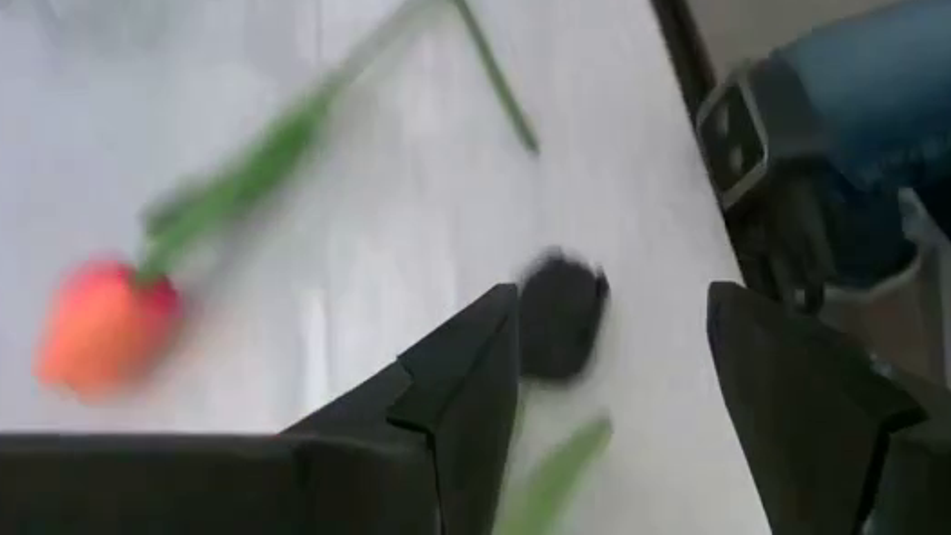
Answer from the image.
| sideways offset of the orange tulip at pixel [100, 328] from fingertips | Left: 6.3 inches |
| hand-cam up/down offset from the tool axis to the orange tulip at pixel [100, 328] | Down: 1.8 inches |
| the orange tulip at pixel [100, 328] forward offset from the jaw tips along the tool axis | 2.7 inches |
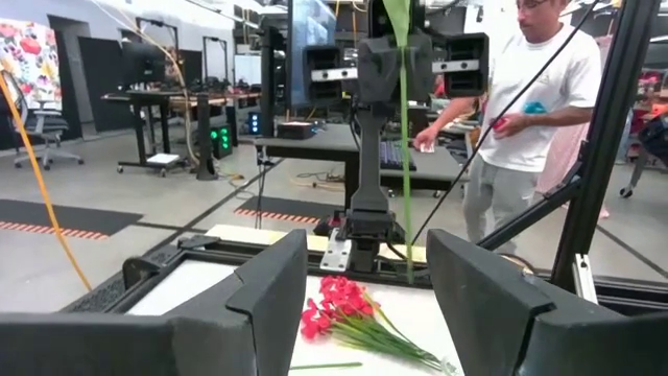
| sideways offset of the crimson-pink spray at pixel [336, 306] from fingertips | Left: 0.5 inches |
| hand-cam up/down offset from the tool axis to the crimson-pink spray at pixel [336, 306] | Down: 11.5 inches |
| the crimson-pink spray at pixel [336, 306] forward offset from the jaw tips along the tool axis | 13.2 inches |
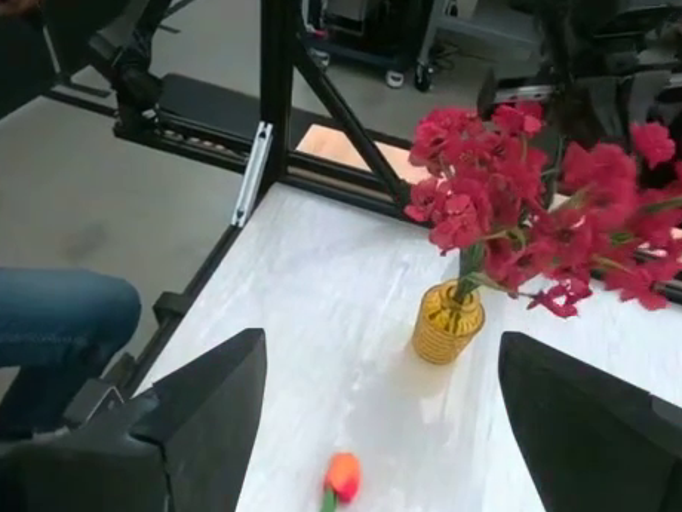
| sideways offset of the yellow vase at pixel [448, 325] from fingertips | Right: 4.1 inches |
| the yellow vase at pixel [448, 325] forward offset from the jaw tips along the tool axis | 14.6 inches |
